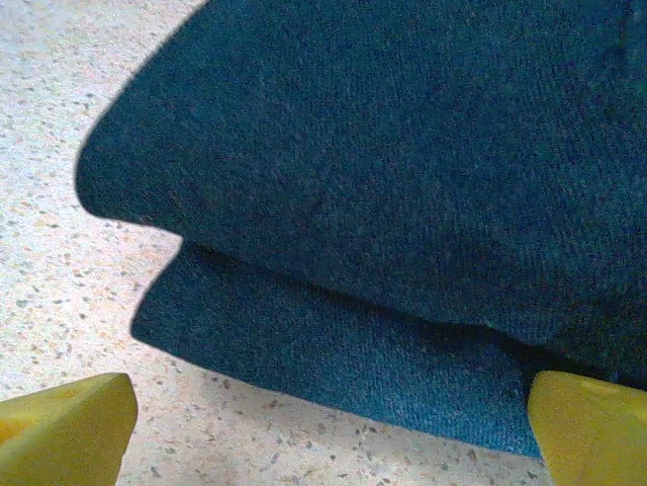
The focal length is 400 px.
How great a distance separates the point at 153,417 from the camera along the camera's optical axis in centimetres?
13.9

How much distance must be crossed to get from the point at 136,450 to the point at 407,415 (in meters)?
0.10

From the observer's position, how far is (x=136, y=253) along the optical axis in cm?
17.6

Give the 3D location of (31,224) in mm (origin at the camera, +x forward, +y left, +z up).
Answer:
(184, 138, 11)

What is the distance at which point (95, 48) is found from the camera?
0.856ft

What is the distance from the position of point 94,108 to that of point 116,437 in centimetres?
20.6

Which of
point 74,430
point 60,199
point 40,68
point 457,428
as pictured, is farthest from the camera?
point 40,68

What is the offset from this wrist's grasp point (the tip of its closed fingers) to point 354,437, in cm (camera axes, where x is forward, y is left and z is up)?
(4.3, -0.9, -3.1)

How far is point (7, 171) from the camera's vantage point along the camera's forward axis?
0.20m

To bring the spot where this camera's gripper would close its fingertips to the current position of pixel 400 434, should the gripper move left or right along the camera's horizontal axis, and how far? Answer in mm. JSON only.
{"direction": "right", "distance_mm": 25}

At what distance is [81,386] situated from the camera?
0.08m

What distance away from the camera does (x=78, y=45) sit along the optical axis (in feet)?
0.86

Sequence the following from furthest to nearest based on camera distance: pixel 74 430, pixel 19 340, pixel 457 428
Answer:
pixel 19 340 → pixel 457 428 → pixel 74 430

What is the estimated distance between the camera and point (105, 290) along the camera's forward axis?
16.6cm

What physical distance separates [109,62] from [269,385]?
24.7cm

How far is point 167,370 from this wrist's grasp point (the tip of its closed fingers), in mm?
83

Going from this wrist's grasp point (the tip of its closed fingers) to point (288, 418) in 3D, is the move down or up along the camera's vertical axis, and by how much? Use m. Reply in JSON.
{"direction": "down", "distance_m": 0.026}

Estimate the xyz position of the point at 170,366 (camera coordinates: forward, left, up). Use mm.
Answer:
(149, 59, -45)

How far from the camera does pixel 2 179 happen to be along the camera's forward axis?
0.20 metres

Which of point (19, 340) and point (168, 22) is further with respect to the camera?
point (168, 22)

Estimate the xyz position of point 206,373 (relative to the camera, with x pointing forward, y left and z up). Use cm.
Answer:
(14.8, 4.4, -4.7)

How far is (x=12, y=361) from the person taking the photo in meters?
0.15

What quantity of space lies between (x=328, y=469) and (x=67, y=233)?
153mm

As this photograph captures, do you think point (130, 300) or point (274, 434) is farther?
point (130, 300)

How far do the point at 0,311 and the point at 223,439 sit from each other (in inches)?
4.29

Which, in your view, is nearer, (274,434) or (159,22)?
(274,434)
